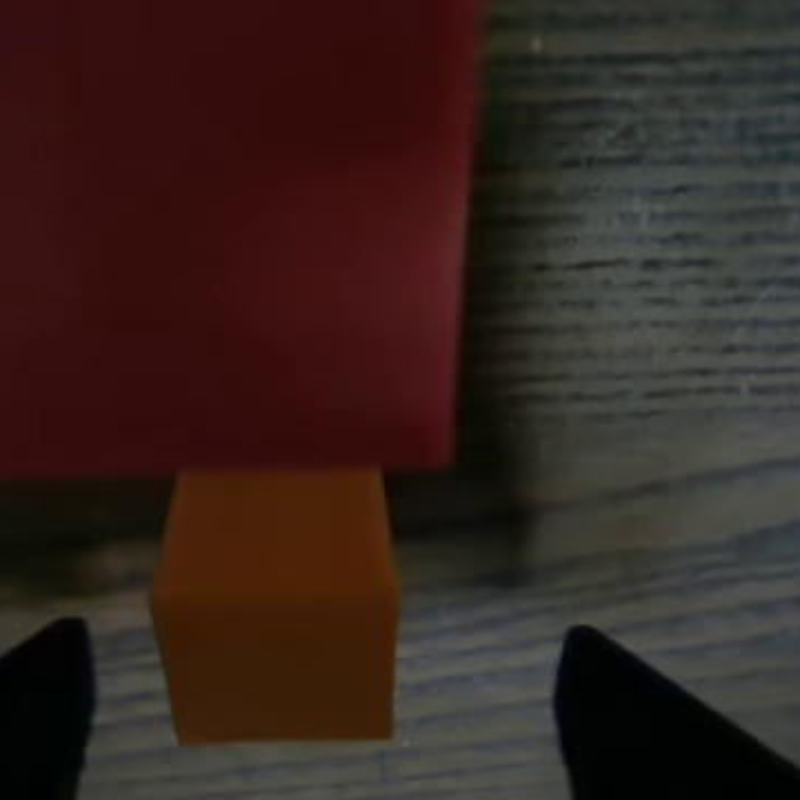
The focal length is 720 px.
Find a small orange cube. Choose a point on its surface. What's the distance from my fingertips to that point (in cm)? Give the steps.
Where the fingertips would meet: at (316, 668), depth ≈ 9.6 cm
Small orange cube: at (276, 583), depth ≈ 7.2 cm
Forward = object depth - fingertip depth = 7.2 - 9.6 = -2.4 cm
Right of the fingertips ≈ -0.4 cm
Down from the fingertips ≈ -1.8 cm
Distance = √(forward² + right² + down²) = √((-2.4)² + (-0.4)² + (-1.8)²) = 3.0 cm
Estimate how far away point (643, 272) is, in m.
0.083
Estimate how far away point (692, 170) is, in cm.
7.7
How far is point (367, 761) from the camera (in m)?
0.131
